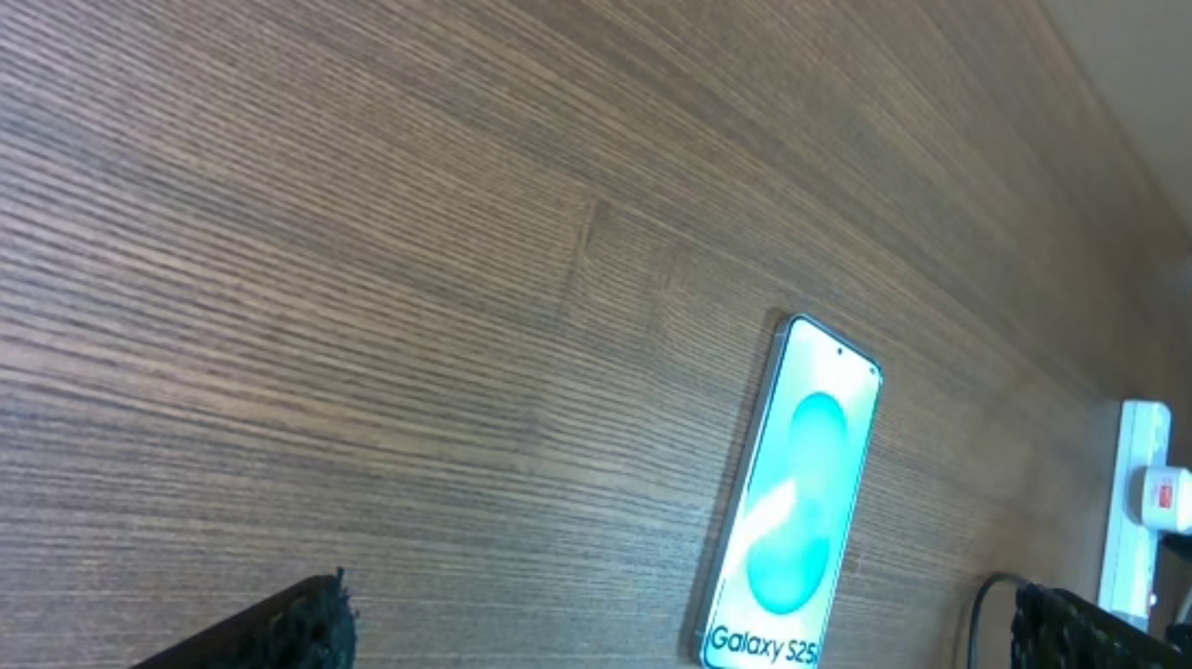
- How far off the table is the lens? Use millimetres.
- It's 201 millimeters up.
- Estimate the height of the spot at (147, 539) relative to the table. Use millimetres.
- It's 0 millimeters up.
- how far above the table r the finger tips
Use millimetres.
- The tips are 129 millimeters up.
